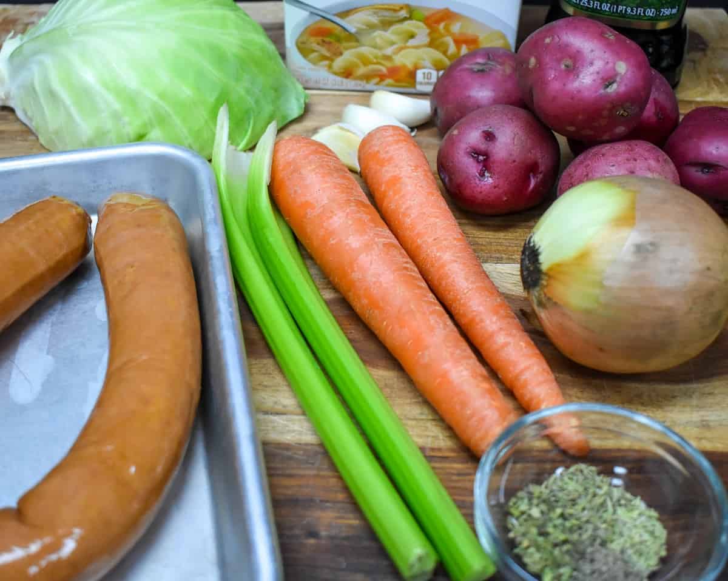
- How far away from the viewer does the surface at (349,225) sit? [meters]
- 0.494 meters, roughly.
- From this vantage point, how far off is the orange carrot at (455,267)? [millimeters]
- Around 489 millimeters.
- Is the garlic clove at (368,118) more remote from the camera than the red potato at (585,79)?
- Yes.
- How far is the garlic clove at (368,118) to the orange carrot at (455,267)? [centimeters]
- Estimated: 12.8 centimeters.
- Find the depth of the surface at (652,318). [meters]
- It's 0.423 meters away.
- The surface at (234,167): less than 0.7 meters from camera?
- Yes.
